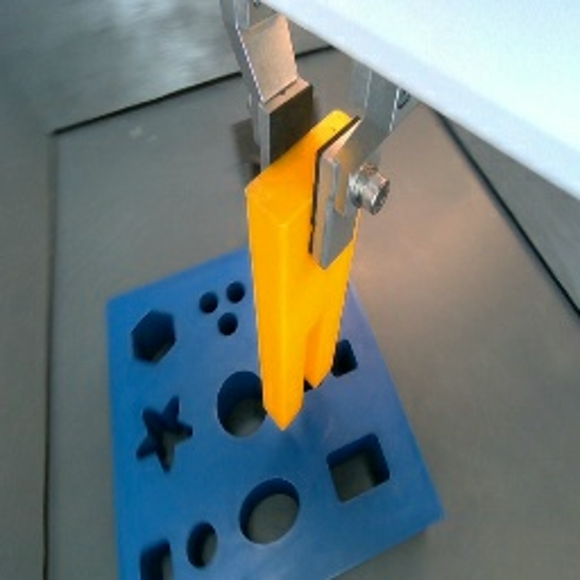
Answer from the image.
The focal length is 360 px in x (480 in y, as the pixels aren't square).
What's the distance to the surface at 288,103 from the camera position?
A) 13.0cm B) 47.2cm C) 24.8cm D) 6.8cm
A

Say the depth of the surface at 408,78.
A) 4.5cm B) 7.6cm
B

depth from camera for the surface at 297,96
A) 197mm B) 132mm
B

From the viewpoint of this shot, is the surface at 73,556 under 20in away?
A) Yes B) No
A

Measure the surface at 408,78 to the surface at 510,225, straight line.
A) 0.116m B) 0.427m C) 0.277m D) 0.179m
B

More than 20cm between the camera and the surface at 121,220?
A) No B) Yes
B

